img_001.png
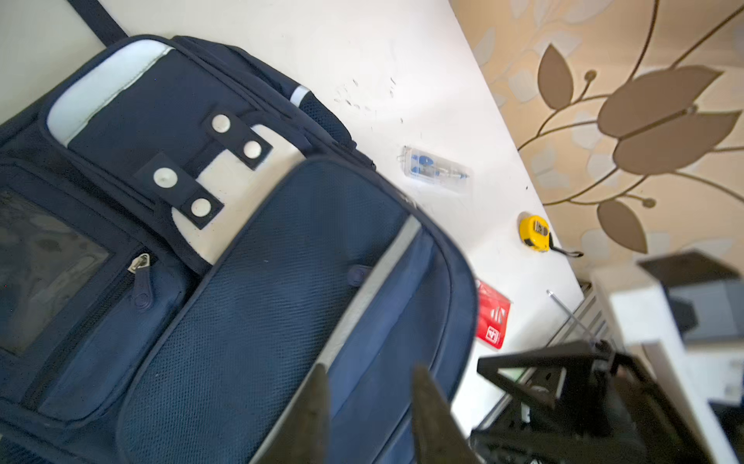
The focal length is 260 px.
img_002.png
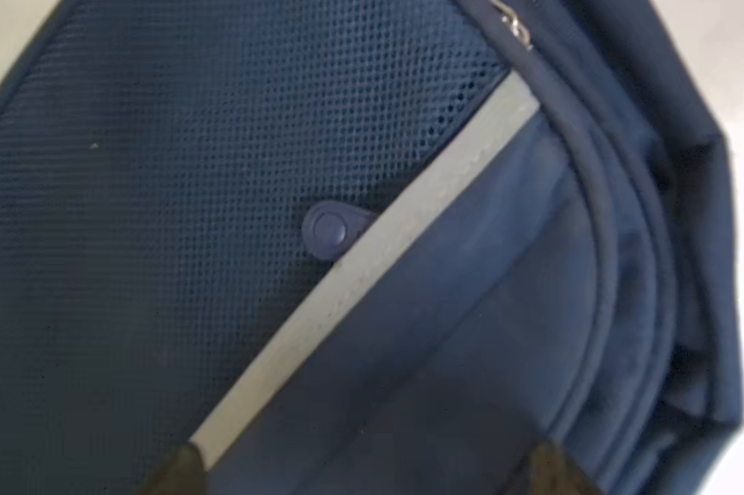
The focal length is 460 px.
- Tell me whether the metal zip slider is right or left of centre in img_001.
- Left
